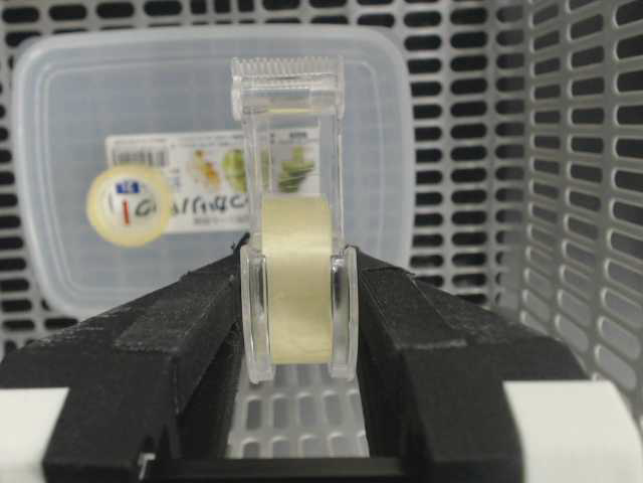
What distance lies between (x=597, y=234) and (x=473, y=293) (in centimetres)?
9.8

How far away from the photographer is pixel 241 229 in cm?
35.3

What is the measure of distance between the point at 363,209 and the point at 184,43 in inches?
5.26

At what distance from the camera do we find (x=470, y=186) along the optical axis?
394 mm

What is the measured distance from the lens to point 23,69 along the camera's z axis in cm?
33.9

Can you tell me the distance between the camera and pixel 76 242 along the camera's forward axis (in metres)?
0.36

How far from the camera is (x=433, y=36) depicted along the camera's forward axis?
372mm

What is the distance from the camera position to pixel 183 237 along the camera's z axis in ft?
1.17

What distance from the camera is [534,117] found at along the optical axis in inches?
14.76

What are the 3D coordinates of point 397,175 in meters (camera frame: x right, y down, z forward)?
(0.049, -0.035, 0.361)

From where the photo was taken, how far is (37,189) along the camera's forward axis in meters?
0.35

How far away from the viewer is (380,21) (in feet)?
1.19

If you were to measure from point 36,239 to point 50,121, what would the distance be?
0.07 metres

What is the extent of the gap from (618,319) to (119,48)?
29.2 centimetres

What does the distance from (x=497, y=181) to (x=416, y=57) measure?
0.302ft

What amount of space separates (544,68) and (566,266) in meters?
0.11

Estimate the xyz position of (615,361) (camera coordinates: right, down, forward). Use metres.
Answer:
(0.152, 0.062, 0.316)

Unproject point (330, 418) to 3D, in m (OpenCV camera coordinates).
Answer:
(0.011, 0.099, 0.352)
